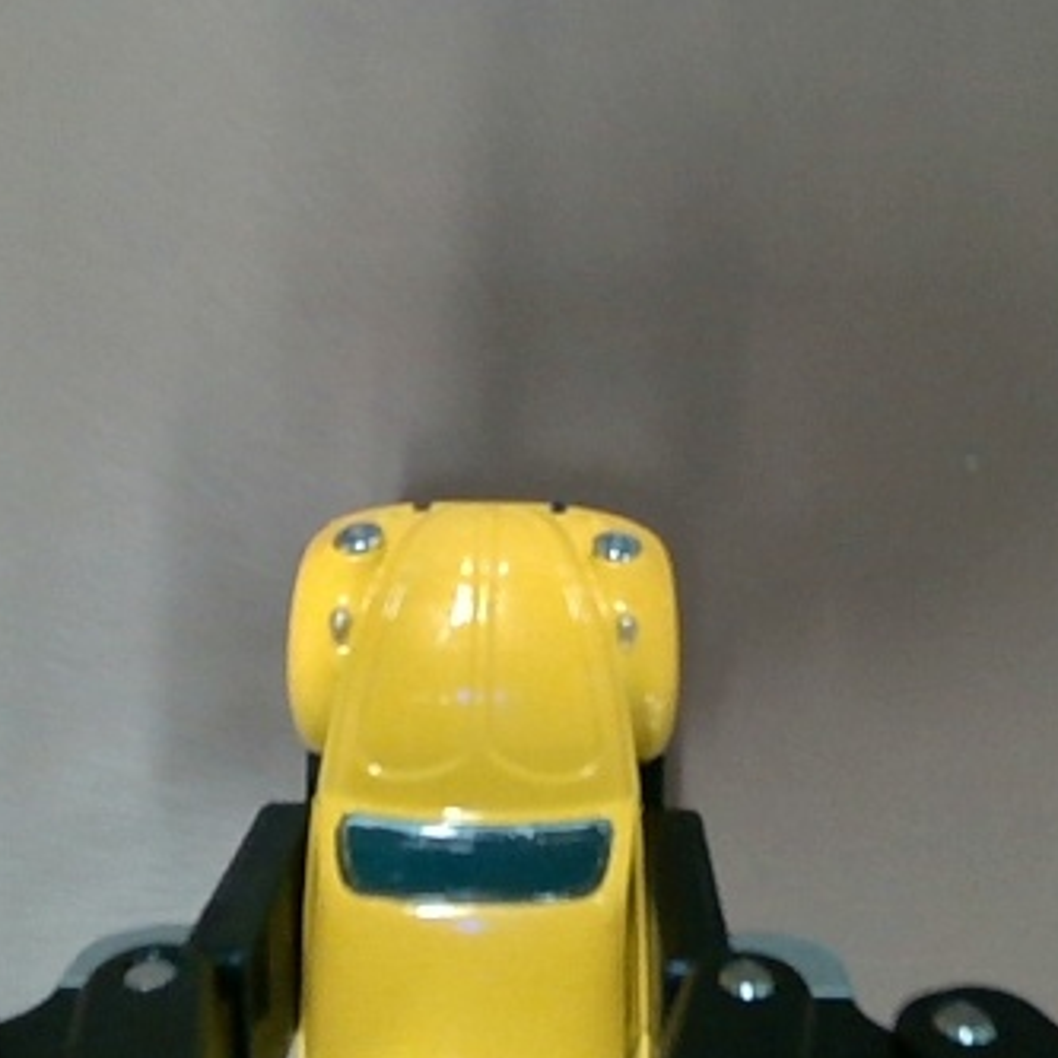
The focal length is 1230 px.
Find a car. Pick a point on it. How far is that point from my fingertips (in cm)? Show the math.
Where the fingertips would meet: at (486, 878), depth ≈ 16.4 cm
Car: at (474, 741), depth ≈ 13.6 cm
Forward = object depth - fingertip depth = 13.6 - 16.4 = -2.8 cm
Right of the fingertips ≈ 0.1 cm
Down from the fingertips ≈ -2.5 cm
Total distance = sqrt(forward^2 + right^2 + down^2) = sqrt((-2.8)^2 + 0.1^2 + (-2.5)^2) = 3.8 cm
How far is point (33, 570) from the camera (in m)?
0.19
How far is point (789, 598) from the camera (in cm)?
20.1
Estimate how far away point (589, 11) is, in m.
0.20
